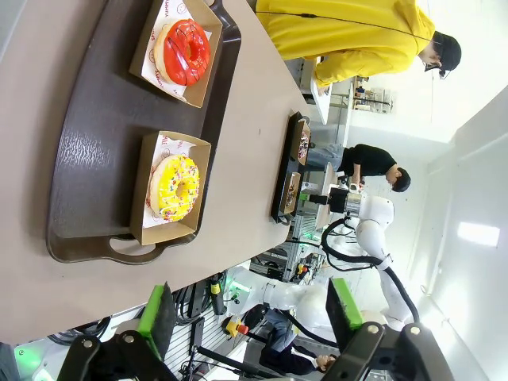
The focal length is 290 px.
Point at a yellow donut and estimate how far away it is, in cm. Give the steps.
Position in the image: (175, 178)
Endpoints: (174, 155), (174, 221)
Span in pixels = 221 - 155 = 66 px
Actual span ~ 9.3 cm
Distance from the camera = focal length * actual span / span in pixels = 290 * 9.3 / 66 = 40.9 cm
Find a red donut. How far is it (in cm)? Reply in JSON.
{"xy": [182, 45], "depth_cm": 31.7}
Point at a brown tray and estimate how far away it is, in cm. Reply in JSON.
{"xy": [115, 107], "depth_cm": 29.3}
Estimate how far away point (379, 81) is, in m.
4.468
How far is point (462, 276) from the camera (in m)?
2.714
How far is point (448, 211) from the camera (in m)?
3.500
